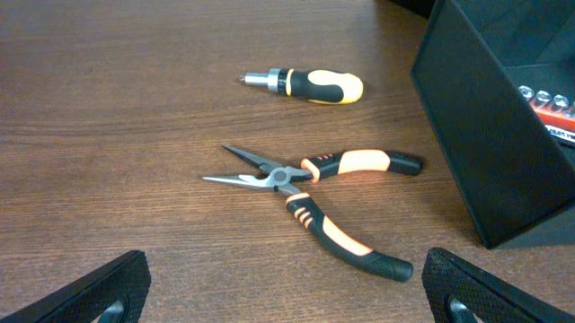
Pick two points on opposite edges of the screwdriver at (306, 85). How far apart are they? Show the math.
Actual size ~ 10.8 cm
Edge pixels: (248, 84), (362, 87)
Size in pixels = sqrt((362 - 248)**2 + (87 - 84)**2) = 114 px
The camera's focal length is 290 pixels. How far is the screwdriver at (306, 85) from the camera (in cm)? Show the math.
Distance from the camera = focal length * actual size / size in pixels = 290 * 10.8 / 114 = 27.5 cm
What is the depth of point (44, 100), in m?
0.291
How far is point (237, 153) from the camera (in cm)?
24.2
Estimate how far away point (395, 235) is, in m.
0.204
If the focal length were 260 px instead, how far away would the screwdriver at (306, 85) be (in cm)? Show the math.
Distance from the camera = focal length * actual size / size in pixels = 260 * 10.8 / 114 = 24.6 cm
